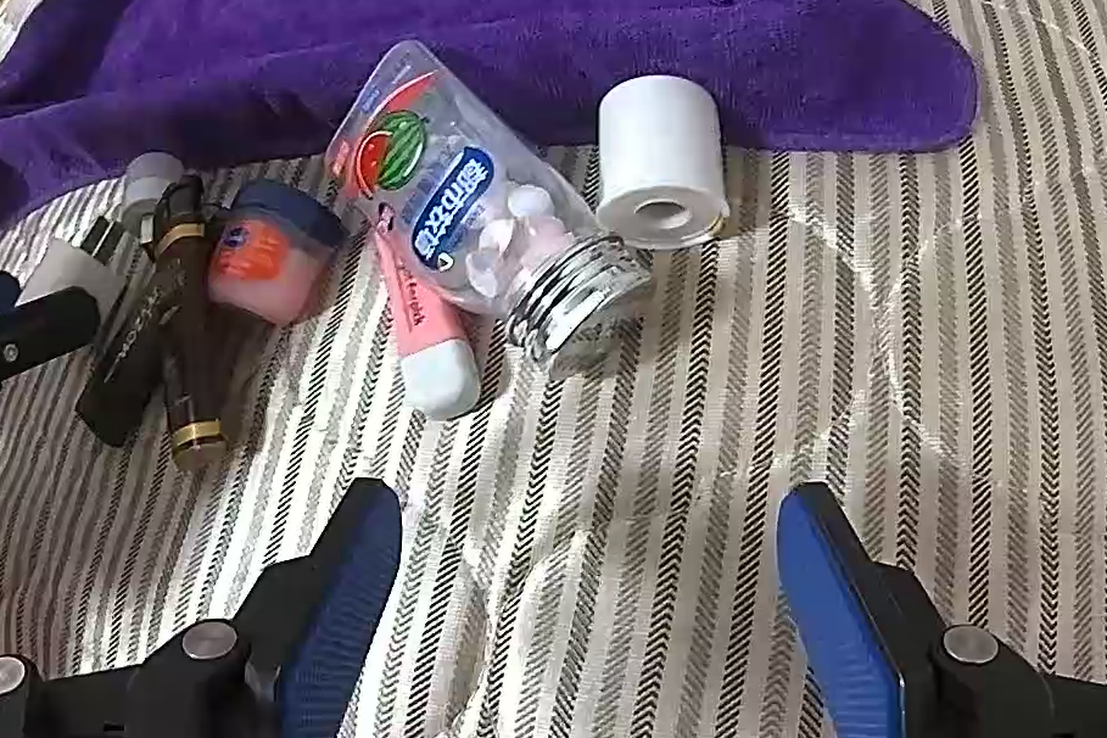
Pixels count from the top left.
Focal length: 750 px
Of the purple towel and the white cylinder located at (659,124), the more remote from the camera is the purple towel.
